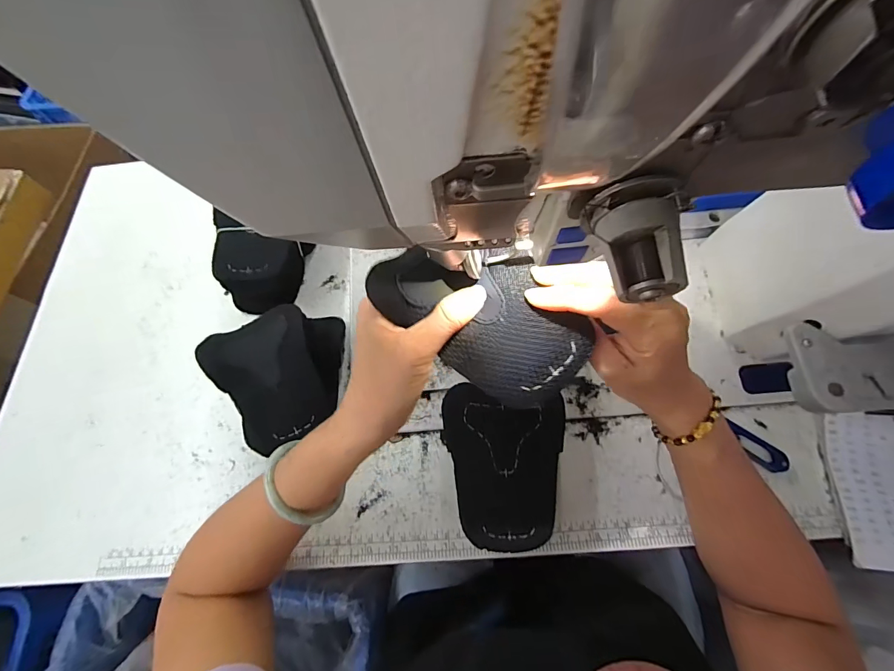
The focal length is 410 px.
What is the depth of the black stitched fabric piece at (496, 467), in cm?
36.2
